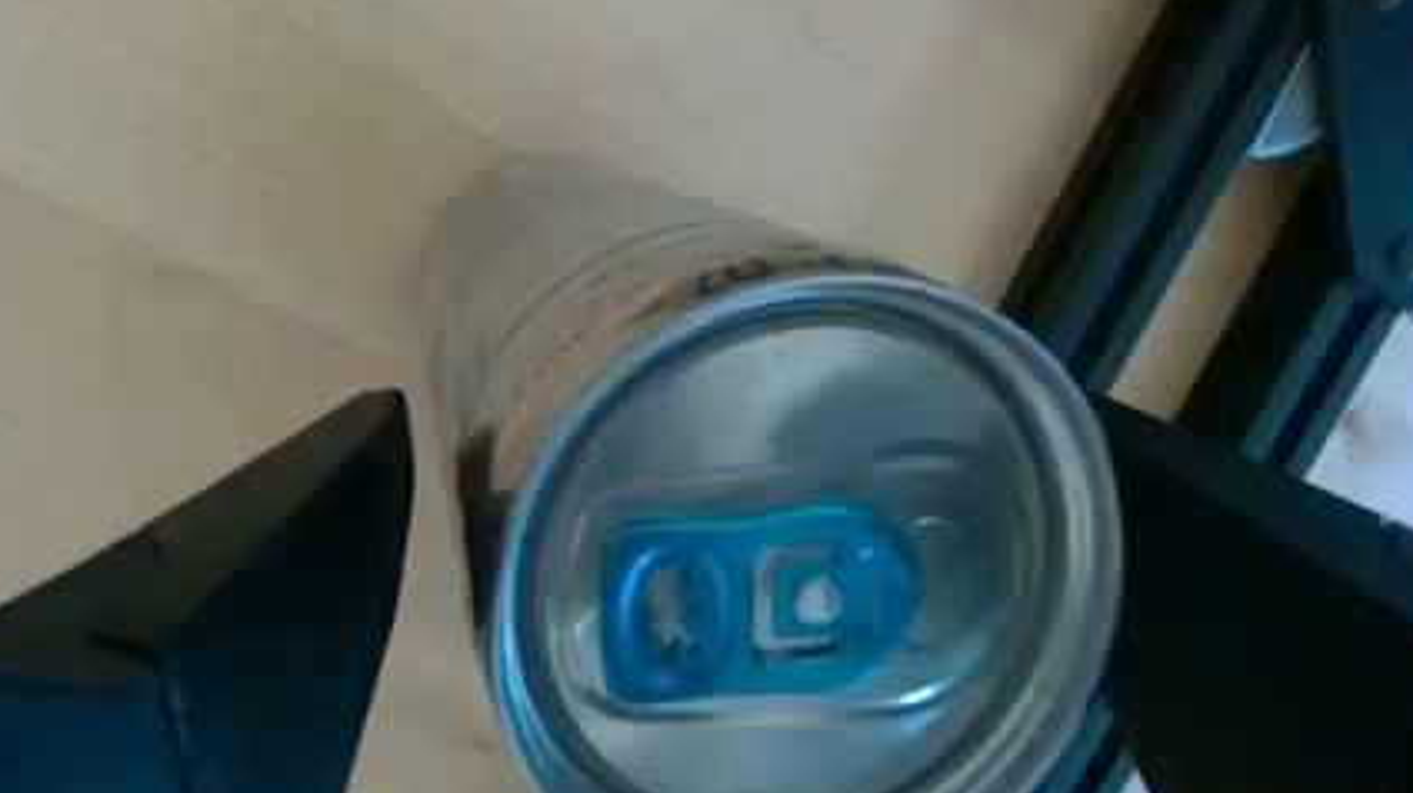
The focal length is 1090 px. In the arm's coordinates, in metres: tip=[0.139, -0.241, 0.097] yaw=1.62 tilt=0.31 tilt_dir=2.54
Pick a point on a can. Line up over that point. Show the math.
Can: at (791, 581)
Spot straight below the gripper: (709, 443)
Gap right in the picture ≈ -0.001 m
Gap up in the picture ≈ -0.005 m
Picture right, in the arm's axes = (cos(yaw), sin(yaw)) = (cos(1.62), sin(1.62)) = (-0.049, 0.999)
Picture up, in the arm's axes = (-sin(yaw), cos(yaw)) = (-0.999, -0.049)
Move = gap right × picture right + gap up × picture up = -0.001 × (-0.049, 0.999) + (-0.005) × (-0.999, -0.049) = (0.005, -0.001) m
New position = tip + move = (0.139, -0.241) + (0.005, -0.001) = (0.144, -0.242) m
Distance to move = √(0.005² + (-0.001)²) = 0.005 m
Lined up before the move (within 0.02 m)? 0.005 < 0.02, so yes
